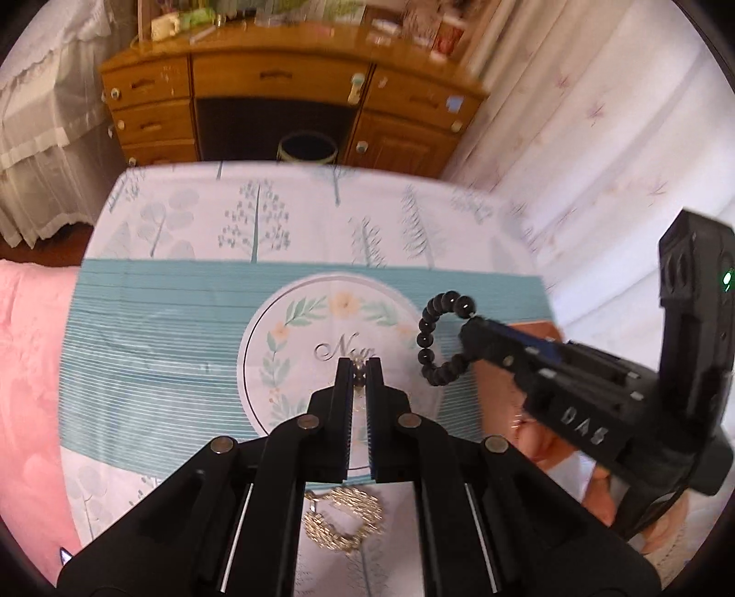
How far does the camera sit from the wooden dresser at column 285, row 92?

About 61.5 centimetres

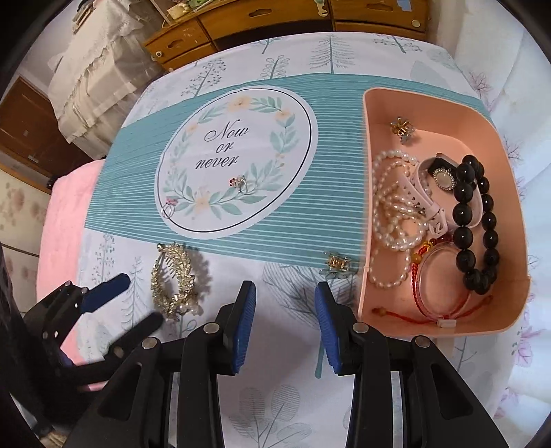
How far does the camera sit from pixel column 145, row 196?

About 22.7 centimetres

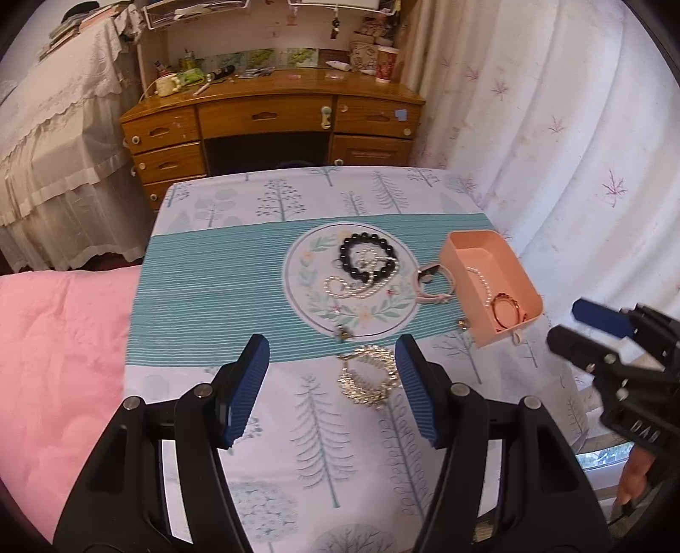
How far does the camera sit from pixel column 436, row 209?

About 48.3 centimetres

